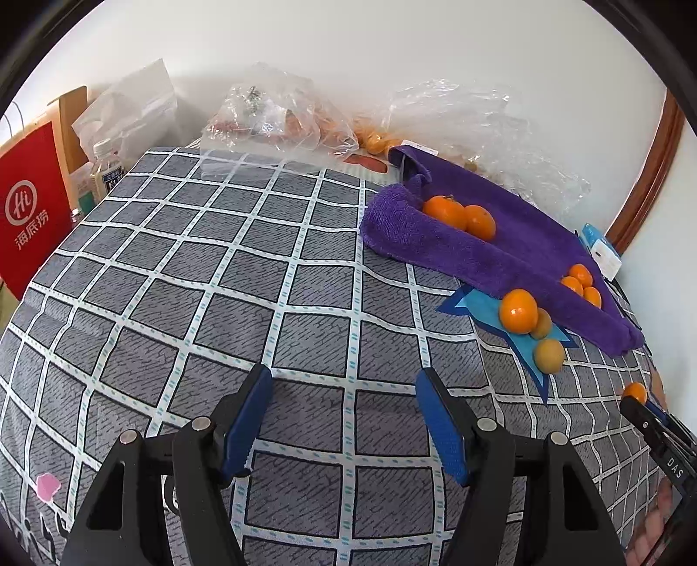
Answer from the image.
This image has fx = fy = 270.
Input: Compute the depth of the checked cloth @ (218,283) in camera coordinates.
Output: 5.7 inches.
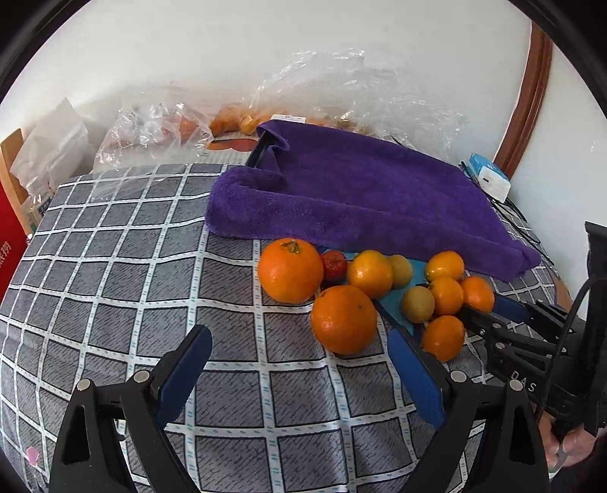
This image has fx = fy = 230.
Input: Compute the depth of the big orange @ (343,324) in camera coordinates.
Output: 4.7 inches.
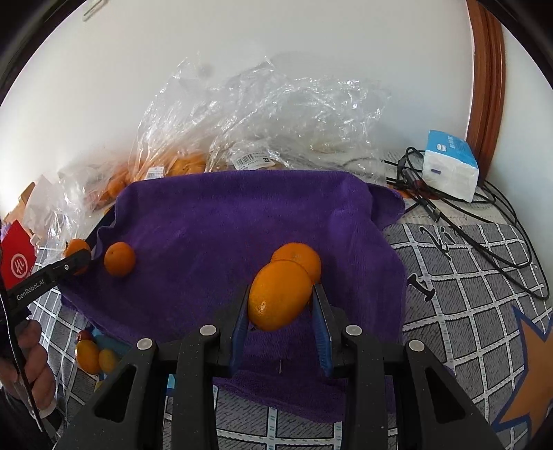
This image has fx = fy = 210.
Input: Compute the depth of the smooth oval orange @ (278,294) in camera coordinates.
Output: 3.9 inches.
